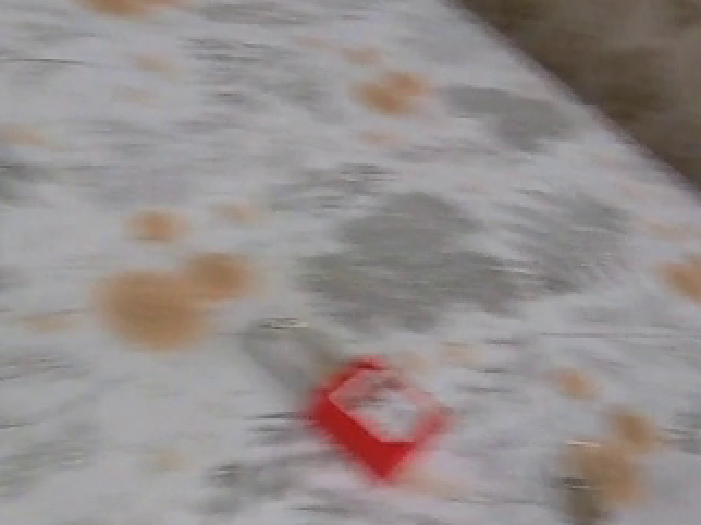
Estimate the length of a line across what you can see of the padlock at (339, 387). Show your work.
True size ≈ 3.5 cm
Endpoints: (312, 421), (363, 358)
Apparent size = √((363 - 312)² + (421 - 358)²) = 81 px
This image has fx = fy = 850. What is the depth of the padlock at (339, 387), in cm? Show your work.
Depth = focal length · true size / apparent size = 850 · 3.5 / 81 = 36.7 cm
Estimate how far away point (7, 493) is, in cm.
27.7
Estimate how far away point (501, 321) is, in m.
0.453
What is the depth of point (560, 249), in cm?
52.9
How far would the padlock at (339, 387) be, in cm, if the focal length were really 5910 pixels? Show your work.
Depth = focal length · true size / apparent size = 5910 · 3.5 / 81 = 255.4 cm
